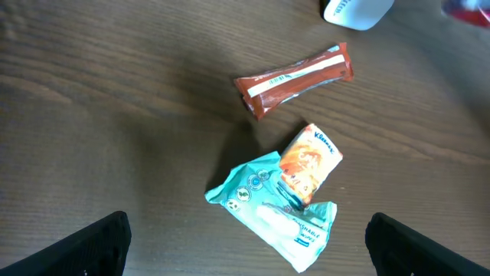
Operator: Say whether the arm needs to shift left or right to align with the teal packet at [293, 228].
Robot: Right.
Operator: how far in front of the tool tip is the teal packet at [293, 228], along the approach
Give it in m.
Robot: 0.086 m.
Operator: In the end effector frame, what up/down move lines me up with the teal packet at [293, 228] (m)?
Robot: Down: 0.090 m.
